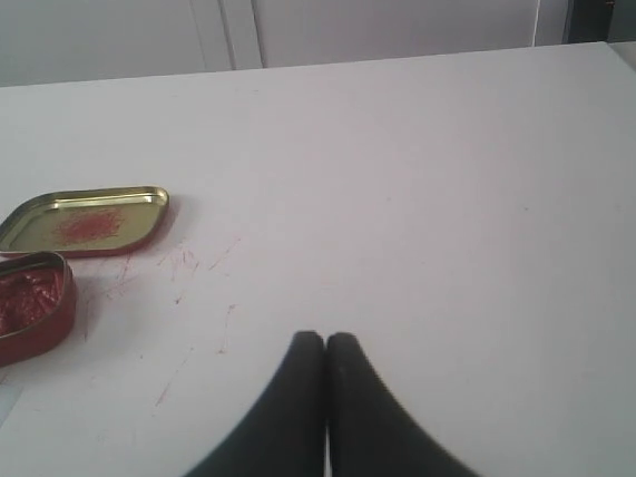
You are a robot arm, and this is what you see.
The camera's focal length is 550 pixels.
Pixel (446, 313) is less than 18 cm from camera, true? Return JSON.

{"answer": false}

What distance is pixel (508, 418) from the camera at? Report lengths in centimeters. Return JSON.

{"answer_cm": 28.7}

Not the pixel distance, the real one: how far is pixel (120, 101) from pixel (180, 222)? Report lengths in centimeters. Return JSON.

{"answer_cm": 29.6}

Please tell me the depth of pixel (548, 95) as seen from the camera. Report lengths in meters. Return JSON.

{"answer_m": 0.577}

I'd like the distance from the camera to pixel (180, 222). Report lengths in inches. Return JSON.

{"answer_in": 18.0}

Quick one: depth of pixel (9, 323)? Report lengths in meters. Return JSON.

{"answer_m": 0.365}

